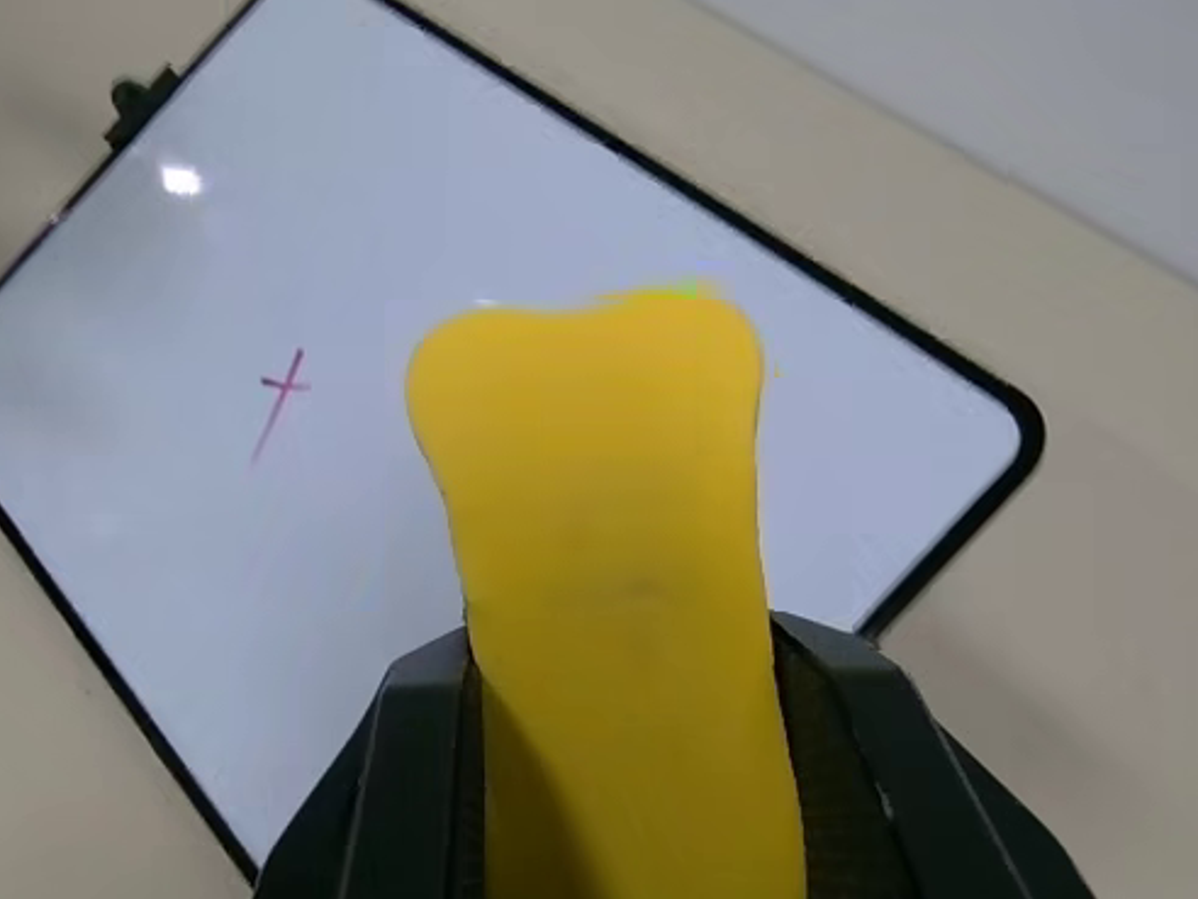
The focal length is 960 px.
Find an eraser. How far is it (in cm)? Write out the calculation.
Position in the image: (617, 622)
Edge pixels: (472, 647), (767, 612)
Size in pixels = √((767 − 472)² + (647 − 612)²) = 297 px
Actual size ≈ 2.7 cm
Distance = focal length × actual size ÷ size in pixels = 960 × 2.7 ÷ 297 = 8.7 cm
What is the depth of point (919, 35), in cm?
32.0
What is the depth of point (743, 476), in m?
0.089
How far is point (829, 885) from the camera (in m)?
0.078
